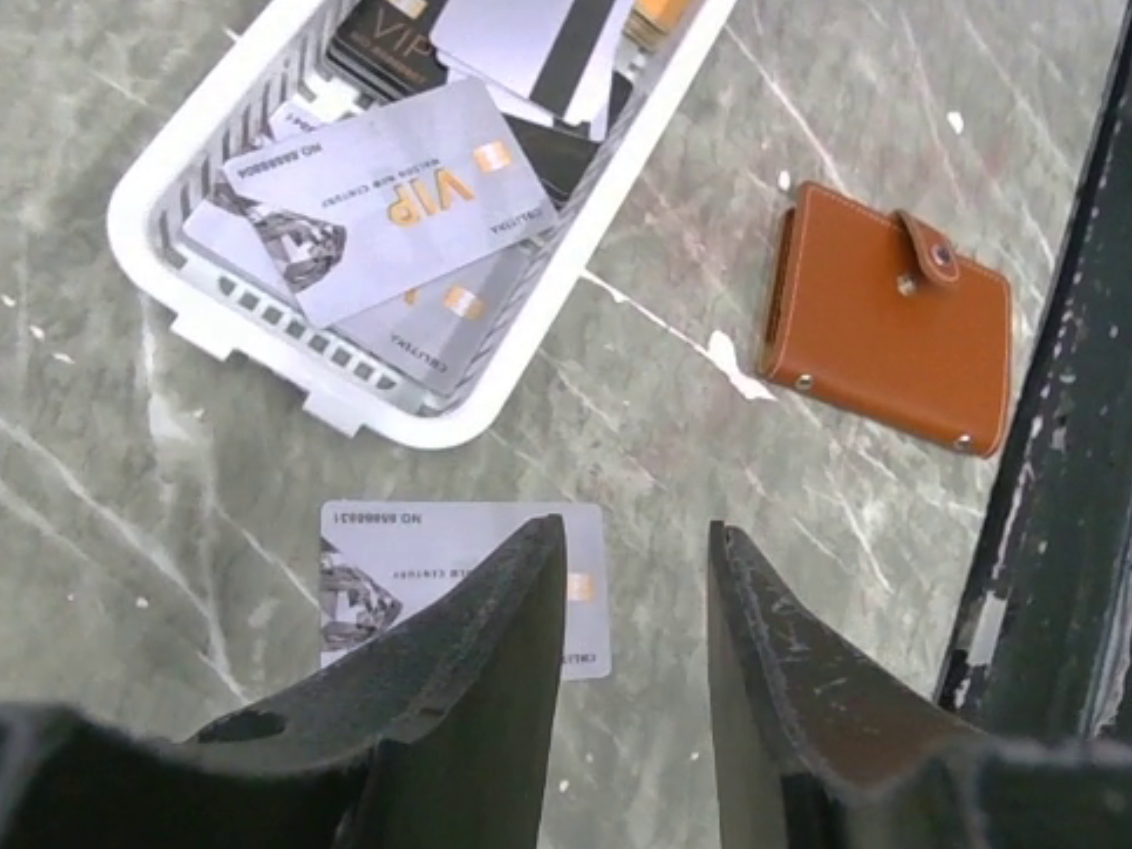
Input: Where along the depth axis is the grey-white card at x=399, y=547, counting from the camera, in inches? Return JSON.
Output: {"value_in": 11.5}
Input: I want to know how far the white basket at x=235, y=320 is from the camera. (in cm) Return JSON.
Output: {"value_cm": 24.4}
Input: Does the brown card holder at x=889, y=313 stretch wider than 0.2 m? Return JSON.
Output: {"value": false}
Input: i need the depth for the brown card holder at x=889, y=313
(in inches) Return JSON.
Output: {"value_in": 15.1}
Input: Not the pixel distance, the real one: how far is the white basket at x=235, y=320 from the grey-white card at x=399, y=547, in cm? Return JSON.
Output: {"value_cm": 8.1}
